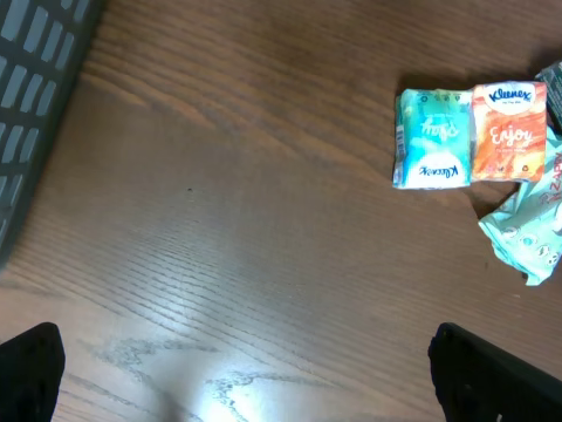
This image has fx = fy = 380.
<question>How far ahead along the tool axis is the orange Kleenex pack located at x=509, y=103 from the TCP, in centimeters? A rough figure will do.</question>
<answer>22</answer>
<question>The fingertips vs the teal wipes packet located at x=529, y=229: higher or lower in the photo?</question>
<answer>lower</answer>
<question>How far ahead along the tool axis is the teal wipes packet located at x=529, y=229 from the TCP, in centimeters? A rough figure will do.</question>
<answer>18</answer>
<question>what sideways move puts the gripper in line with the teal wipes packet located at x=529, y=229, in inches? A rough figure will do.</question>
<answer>right: 8</answer>
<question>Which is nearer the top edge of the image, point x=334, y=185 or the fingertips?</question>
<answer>point x=334, y=185</answer>
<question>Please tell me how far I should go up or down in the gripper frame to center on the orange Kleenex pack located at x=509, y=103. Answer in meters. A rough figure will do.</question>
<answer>up: 0.02</answer>
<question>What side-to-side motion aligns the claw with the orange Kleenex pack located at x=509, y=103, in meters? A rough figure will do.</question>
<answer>right: 0.20</answer>
